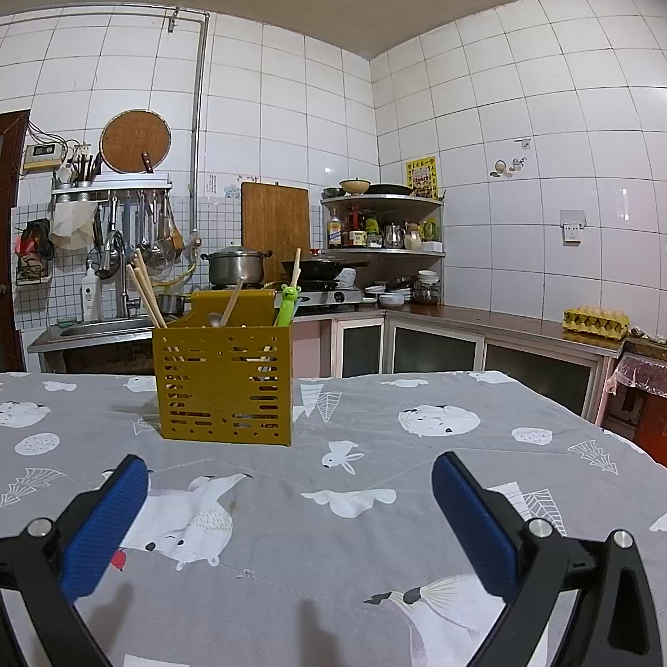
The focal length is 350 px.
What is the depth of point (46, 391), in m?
0.499
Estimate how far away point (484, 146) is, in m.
1.490
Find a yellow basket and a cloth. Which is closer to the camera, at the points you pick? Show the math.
Yellow basket: pixel (222, 383), depth ≈ 36.7 cm
Cloth: pixel (260, 577), depth ≈ 19.0 cm
Depths: 19.0 < 36.7
Closer to the camera: cloth
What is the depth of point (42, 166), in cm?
116.7
